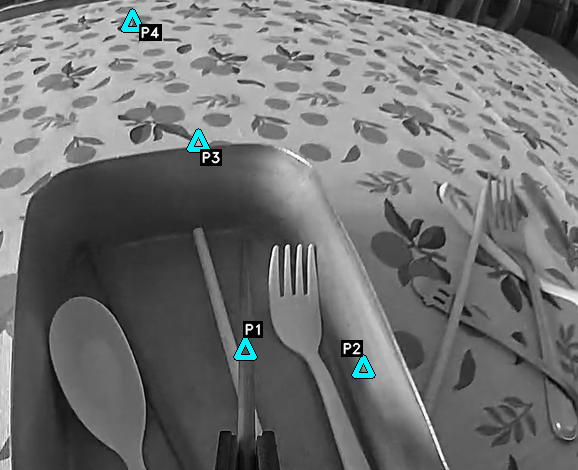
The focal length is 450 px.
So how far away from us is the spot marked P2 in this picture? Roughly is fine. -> 164 millimetres
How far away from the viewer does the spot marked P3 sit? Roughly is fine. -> 296 millimetres
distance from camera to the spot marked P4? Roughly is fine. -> 475 millimetres
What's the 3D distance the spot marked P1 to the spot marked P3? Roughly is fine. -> 175 millimetres
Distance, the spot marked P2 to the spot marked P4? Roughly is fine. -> 489 millimetres
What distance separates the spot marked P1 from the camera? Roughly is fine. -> 166 millimetres
